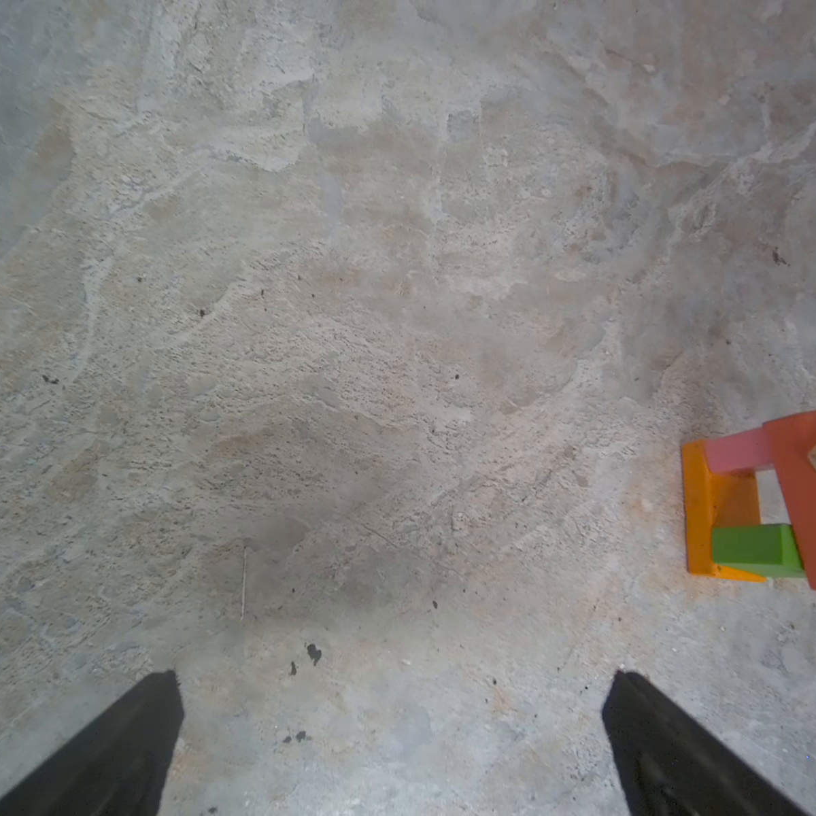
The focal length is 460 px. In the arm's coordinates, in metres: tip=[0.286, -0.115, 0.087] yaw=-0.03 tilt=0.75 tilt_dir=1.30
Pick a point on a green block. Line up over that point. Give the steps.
Green block: pixel (757, 548)
Spot straight below the gripper: (340, 637)
Gap right in the picture ≈ 0.159 m
Gap up in the picture ≈ 0.030 m
Picture right, in the arm's axes = (cos(yaw), sin(yaw)) = (cos(-0.03), sin(-0.03)) = (1.000, -0.030)
Picture up, in the arm's axes = (-sin(yaw), cos(yaw)) = (0.030, 1.000)
Move = gap right × picture right + gap up × picture up = 0.159 × (1.000, -0.030) + 0.030 × (0.030, 1.000) = (0.160, 0.025) m
New position = tip + move = (0.286, -0.115) + (0.160, 0.025) = (0.446, -0.090) m
Length of the move = √(0.160² + 0.025²) = 0.162 m
Already lined up (within 0.02 m)? 0.162 ≥ 0.02, so no
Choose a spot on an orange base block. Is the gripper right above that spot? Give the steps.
Orange base block: pixel (721, 497)
Spot straight below the gripper: (340, 637)
Gap right in the picture ≈ 0.169 m
Gap up in the picture ≈ 0.051 m
Picture right, in the arm's axes = (cos(yaw), sin(yaw)) = (cos(-0.03), sin(-0.03)) = (1.000, -0.030)
Picture up, in the arm's axes = (-sin(yaw), cos(yaw)) = (0.030, 1.000)
Move = gap right × picture right + gap up × picture up = 0.169 × (1.000, -0.030) + 0.051 × (0.030, 1.000) = (0.171, 0.046) m
New position = tip + move = (0.286, -0.115) + (0.171, 0.046) = (0.457, -0.069) m
Length of the move = √(0.171² + 0.046²) = 0.177 m
Lined up (within 0.02 m)? 0.177 ≥ 0.02, so no
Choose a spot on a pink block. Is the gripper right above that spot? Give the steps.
Pink block: pixel (739, 451)
Spot straight below the gripper: (340, 637)
Gap right in the picture ≈ 0.164 m
Gap up in the picture ≈ 0.067 m
Picture right, in the arm's axes = (cos(yaw), sin(yaw)) = (cos(-0.03), sin(-0.03)) = (1.000, -0.030)
Picture up, in the arm's axes = (-sin(yaw), cos(yaw)) = (0.030, 1.000)
Move = gap right × picture right + gap up × picture up = 0.164 × (1.000, -0.030) + 0.067 × (0.030, 1.000) = (0.166, 0.062) m
New position = tip + move = (0.286, -0.115) + (0.166, 0.062) = (0.452, -0.053) m
Length of the move = √(0.166² + 0.062²) = 0.177 m
Lined up (within 0.02 m)? 0.177 ≥ 0.02, so no
